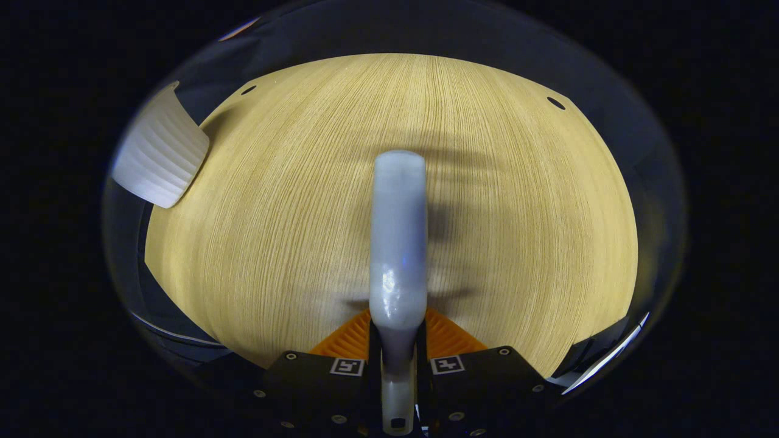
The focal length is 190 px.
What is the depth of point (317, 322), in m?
0.139
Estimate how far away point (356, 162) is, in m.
0.181
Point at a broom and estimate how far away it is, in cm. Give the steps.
Location: (398, 243)
Opposite edges: (369, 292), (427, 294)
Apparent size = sqrt((427 - 369)^2 + (294 - 292)^2) = 58 px
Physical size: about 3.4 cm
Depth = focal length * physical size / apparent size = 190 * 3.4 / 58 = 11.1 cm
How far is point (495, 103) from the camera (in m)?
0.215
